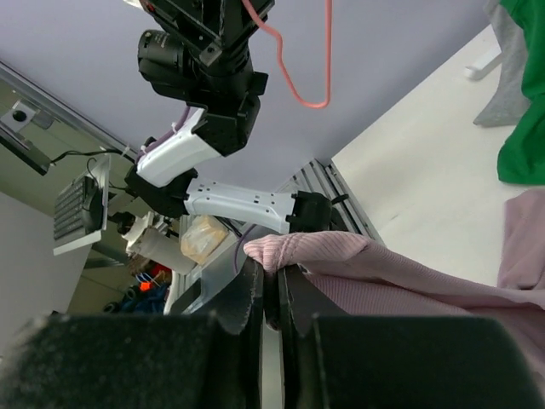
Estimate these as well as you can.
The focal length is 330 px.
**Question:** how far away is the surface at (519, 217) from the surface at (94, 210)
**Answer:** 0.782 m.

**Question:** Looking at this photo, what's the depth of the surface at (390, 298)?
**Answer:** 0.146 m.

**Question:** Find which of the surface at (307, 249) and the surface at (478, 46) lies farther from the camera.
**Answer:** The surface at (478, 46).

**Question:** Say which is more distant from the camera: the surface at (158, 365) or the surface at (519, 217).
**Answer:** The surface at (519, 217).

**Question:** Which has the lower depth value, the surface at (83, 326) or the surface at (94, 210)?
**Answer:** The surface at (83, 326).

**Question:** Say how far the surface at (478, 46) is from the surface at (390, 298).
**Answer:** 0.777 m.

